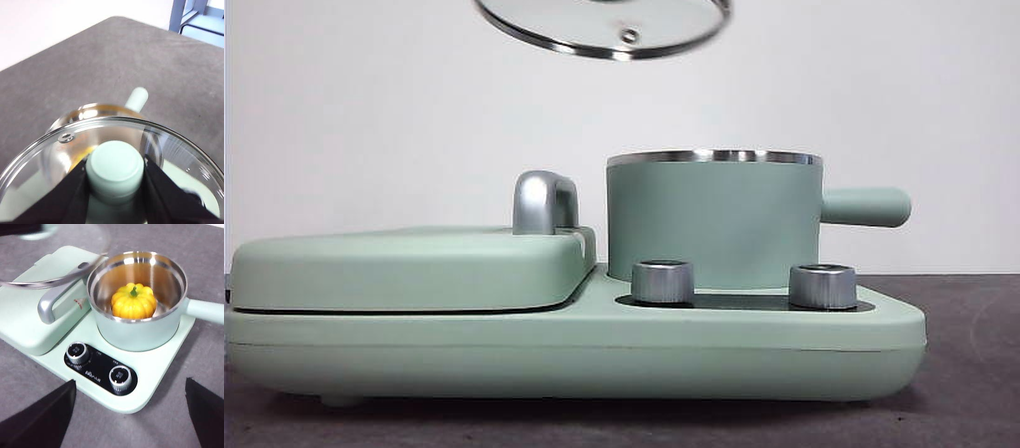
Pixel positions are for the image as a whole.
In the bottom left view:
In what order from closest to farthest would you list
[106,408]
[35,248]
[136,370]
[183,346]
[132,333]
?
[132,333] < [136,370] < [106,408] < [183,346] < [35,248]

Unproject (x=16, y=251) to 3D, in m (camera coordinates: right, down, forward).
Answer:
(-0.291, -0.260, 0.674)

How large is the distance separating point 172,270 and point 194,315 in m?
0.080

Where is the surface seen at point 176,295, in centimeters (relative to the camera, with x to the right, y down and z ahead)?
(10.2, -6.4, 32.7)

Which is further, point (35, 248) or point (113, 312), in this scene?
point (35, 248)

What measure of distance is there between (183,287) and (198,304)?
35 millimetres

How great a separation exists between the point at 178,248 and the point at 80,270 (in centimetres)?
35.7

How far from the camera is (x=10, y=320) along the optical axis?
0.384m

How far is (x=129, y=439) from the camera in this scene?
1.082 feet

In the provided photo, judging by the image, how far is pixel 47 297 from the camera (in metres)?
0.350

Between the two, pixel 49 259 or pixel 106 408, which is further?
pixel 49 259

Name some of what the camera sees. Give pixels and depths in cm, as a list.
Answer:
- steamer (138, 333): 30.6 cm
- pumpkin (133, 301): 35.1 cm

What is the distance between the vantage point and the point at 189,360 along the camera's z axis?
1.281 ft

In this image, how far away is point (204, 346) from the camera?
402mm

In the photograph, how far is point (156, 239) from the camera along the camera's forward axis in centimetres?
63.1

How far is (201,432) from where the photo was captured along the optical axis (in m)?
0.097

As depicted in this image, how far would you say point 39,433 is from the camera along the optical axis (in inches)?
3.37

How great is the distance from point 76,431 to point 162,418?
0.458 feet
